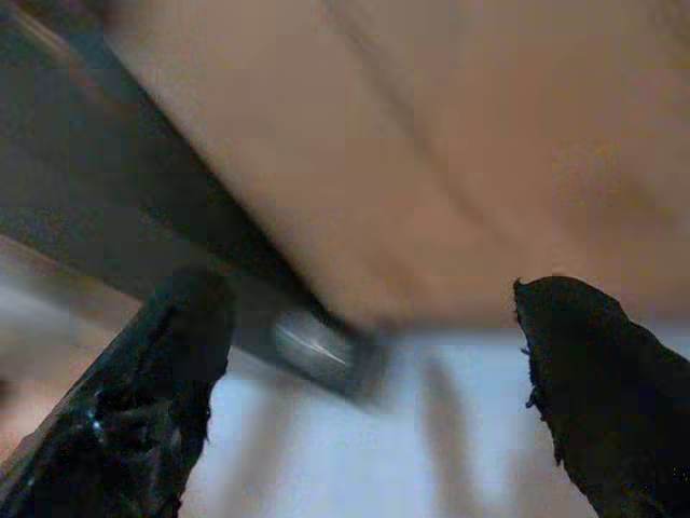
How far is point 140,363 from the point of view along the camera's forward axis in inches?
2.54

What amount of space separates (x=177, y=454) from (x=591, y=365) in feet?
0.230

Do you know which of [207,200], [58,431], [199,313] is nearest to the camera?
[58,431]

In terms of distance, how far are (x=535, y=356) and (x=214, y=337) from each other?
0.066 meters

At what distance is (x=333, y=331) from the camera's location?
9.65 inches

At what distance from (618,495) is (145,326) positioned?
0.079 metres

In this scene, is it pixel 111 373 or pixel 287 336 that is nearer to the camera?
pixel 111 373

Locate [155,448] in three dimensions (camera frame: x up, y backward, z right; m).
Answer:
(-0.029, -0.064, -0.028)

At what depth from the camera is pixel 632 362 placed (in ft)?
0.220

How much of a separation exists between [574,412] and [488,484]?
0.142 metres

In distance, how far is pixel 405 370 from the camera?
0.869ft

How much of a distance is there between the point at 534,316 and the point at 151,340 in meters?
0.075

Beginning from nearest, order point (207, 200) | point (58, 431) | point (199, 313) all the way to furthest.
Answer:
point (58, 431), point (199, 313), point (207, 200)

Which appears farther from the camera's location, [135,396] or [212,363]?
[212,363]

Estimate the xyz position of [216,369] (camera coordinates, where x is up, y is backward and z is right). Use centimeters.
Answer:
(-2.3, -8.6, -2.5)

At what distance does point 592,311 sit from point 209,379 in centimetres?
7.2

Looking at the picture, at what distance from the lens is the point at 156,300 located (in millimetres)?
79

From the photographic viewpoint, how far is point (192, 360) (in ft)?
0.246

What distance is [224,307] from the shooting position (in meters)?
0.092

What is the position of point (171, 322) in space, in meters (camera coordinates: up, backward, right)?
(-0.012, -0.073, -0.029)

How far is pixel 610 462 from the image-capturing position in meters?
0.067

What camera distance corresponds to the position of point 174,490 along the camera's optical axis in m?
0.070
